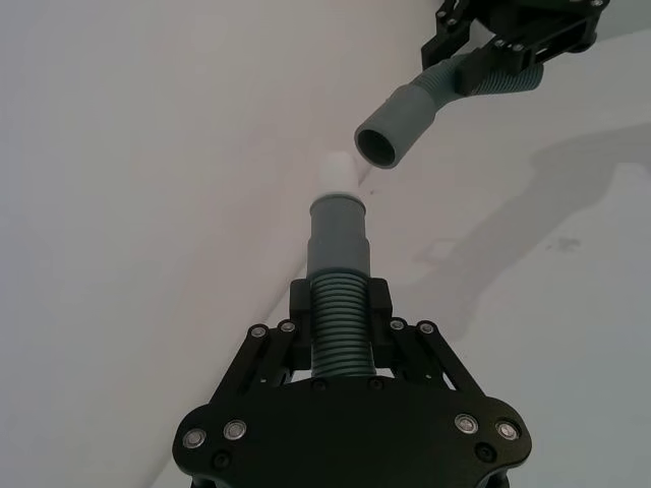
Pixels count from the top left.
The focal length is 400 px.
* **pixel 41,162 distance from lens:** 25.3 centimetres
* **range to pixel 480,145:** 57.2 centimetres
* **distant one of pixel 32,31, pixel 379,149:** pixel 32,31
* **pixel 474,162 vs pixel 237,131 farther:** pixel 474,162
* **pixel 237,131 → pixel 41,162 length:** 17.9 centimetres
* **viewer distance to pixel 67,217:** 26.5 centimetres
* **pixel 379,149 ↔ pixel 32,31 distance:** 23.5 centimetres
